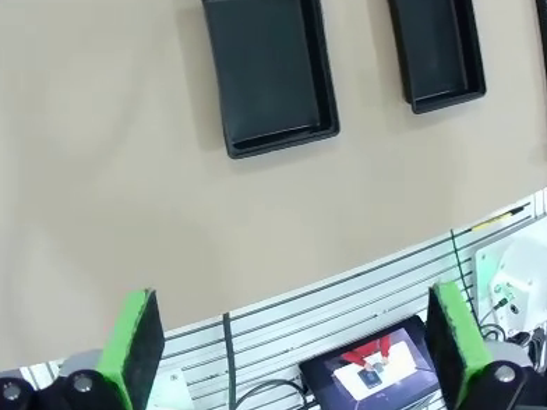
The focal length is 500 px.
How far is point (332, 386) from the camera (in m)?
0.750
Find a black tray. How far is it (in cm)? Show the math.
Location: (263, 21)
Opposite edges: (216, 71), (325, 53)
Apparent size = √((325 - 216)² + (71 - 53)²) = 110 px
Actual size ≈ 12.7 cm
Distance from the camera = focal length × actual size / apparent size = 500 × 12.7 / 110 = 57.7 cm
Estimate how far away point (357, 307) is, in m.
0.823
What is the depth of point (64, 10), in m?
0.475
